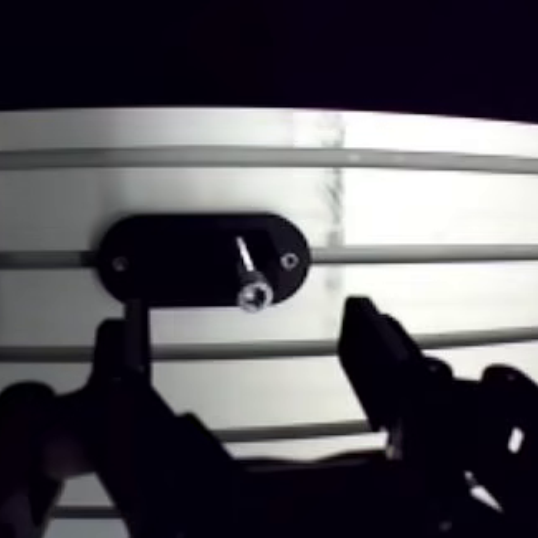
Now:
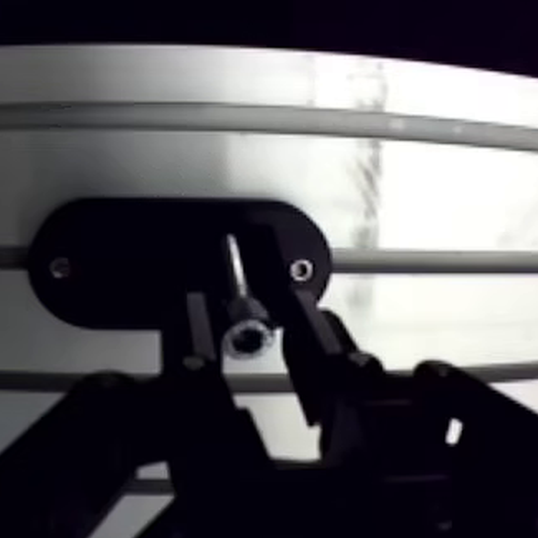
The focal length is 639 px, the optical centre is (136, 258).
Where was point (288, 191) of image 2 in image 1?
[277, 206]
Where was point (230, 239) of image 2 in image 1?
[239, 240]
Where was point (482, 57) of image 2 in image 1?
[415, 103]
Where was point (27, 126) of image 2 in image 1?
[92, 165]
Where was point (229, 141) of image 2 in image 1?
[233, 173]
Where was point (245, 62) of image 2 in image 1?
[244, 117]
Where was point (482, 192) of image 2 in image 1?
[420, 202]
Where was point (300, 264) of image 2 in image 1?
[288, 256]
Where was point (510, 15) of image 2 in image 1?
[435, 71]
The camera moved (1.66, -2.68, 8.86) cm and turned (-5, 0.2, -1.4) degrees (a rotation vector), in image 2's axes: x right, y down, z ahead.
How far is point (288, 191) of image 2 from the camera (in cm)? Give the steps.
In image 1: (277, 206)
Lens distortion: small
Without the rotation = (277, 206) rotated by (5, -0.2, 1.4) degrees = (278, 153)
Disparity in y = 153 - 191 = -38 px
Pixels from centre = 153 - 258 = -105 px
Depth = (focal length · move down - pixels from centre · move ahead) / disparity = (639 · (-2.68) - (-105) · 8.86) / (-38) = (-1712.52 - (-930.3)) / (-38) = -782.22 / (-38) = 20.6 cm
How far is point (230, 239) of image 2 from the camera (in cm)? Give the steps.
In image 1: (239, 240)
Lens distortion: small
Without the rotation = (239, 240) rotated by (5, -0.2, 1.4) degrees = (238, 186)
Disparity in y = 186 - 239 = -53 px
Pixels from centre = 186 - 258 = -72 px
Depth = (focal length · move down - pixels from centre · move ahead) / disparity = (639 · (-2.68) - (-72) · 8.86) / (-53) = (-1712.52 - (-637.92)) / (-53) = -1074.6 / (-53) = 20.3 cm
